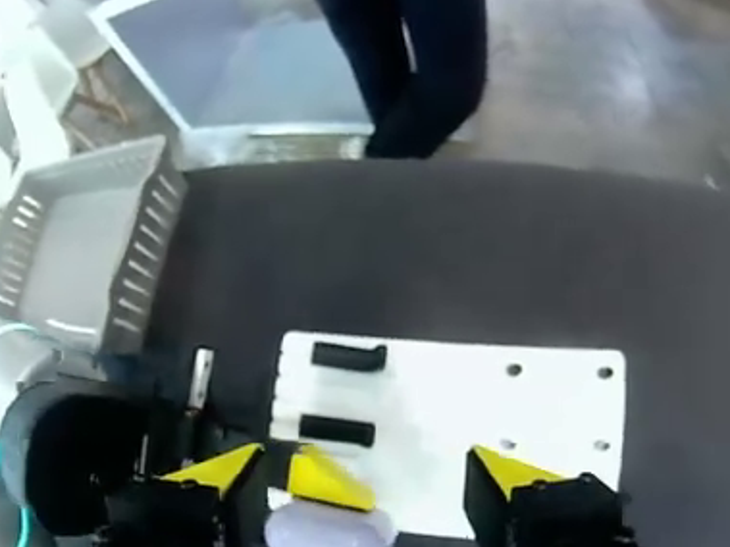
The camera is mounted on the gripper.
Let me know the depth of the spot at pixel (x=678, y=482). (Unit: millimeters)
Seen from the camera, the spot at pixel (x=678, y=482) lies at a depth of 236 mm.
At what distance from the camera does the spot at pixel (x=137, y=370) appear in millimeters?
From where the picture was taken, the spot at pixel (x=137, y=370) is about 378 mm away.
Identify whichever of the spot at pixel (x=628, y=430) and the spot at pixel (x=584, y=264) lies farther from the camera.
Of the spot at pixel (x=628, y=430) and the spot at pixel (x=584, y=264), the more distant from the viewpoint is the spot at pixel (x=584, y=264).
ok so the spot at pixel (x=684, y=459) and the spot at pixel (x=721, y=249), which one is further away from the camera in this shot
Comparing the spot at pixel (x=721, y=249) and the spot at pixel (x=684, y=459), the more distant object is the spot at pixel (x=721, y=249).
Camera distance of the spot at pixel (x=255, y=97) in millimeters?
The range from the camera to the spot at pixel (x=255, y=97) is 1533 mm.
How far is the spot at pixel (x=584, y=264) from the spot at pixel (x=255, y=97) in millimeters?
The spot at pixel (x=584, y=264) and the spot at pixel (x=255, y=97) sit about 1548 mm from each other.
